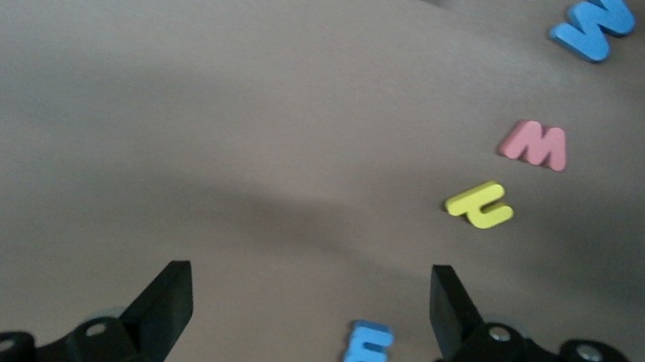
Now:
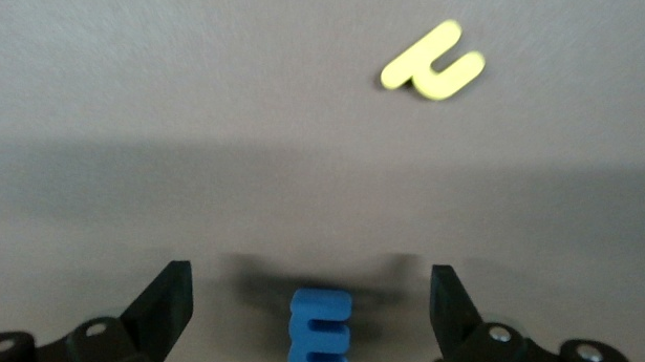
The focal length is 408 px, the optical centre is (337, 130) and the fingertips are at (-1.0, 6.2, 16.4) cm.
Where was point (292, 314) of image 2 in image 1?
[354, 337]
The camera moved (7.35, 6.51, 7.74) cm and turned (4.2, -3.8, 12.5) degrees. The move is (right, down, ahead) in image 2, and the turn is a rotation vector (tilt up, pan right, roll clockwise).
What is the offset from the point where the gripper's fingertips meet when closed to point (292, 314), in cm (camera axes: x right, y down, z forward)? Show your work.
In image 1: (354, 337)
Lens distortion: small
Corrected for the turn = (354, 337) rotated by (-4.2, 3.8, -12.5) degrees = (432, 366)
Disparity in x = 432 - 292 = 140 px
Pixels from centre = 432 - 337 = 95 px
Depth = (focal length * move right - pixels from centre * move ahead) / disparity = (408 * 7.35 - 95 * 7.74) / 140 = (2998.8 - 735.3) / 140 = 2263.5 / 140 = 16.2 cm
Right of the camera = (x - centre x) * depth / focal length = (292 - 337) * 16.2 / 408 = -1.8 cm
Down from the camera = (y - centre y) * depth / focal length = (314 - 130) * 16.2 / 408 = 7.3 cm
From the fingertips = (right, down, depth) - fingertips = (-1.8, 7.3, 16.2) - (-1.0, 6.2, 16.4) = (-0.8, 1.1, -0.2) cm
Would closing now pinch that exact spot? maybe
